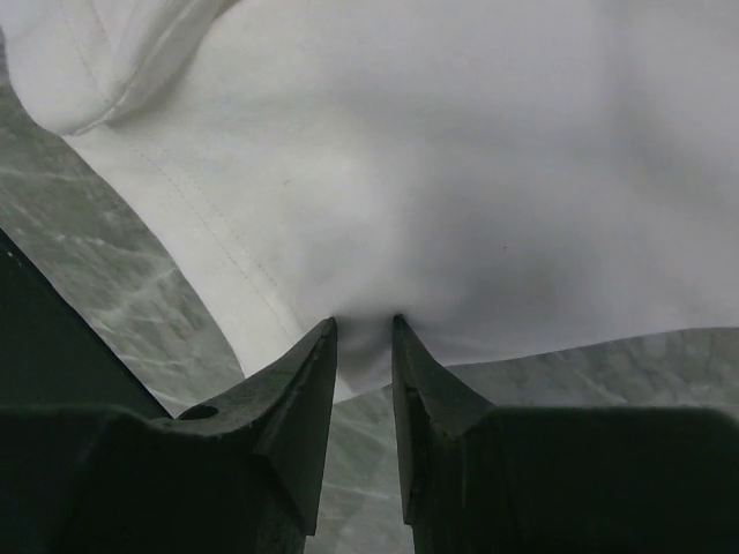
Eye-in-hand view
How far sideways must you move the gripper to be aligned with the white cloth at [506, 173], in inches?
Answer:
right: 1.5
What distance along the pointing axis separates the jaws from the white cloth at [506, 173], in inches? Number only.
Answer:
0.5
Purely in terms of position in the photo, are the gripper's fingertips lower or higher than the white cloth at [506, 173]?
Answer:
lower
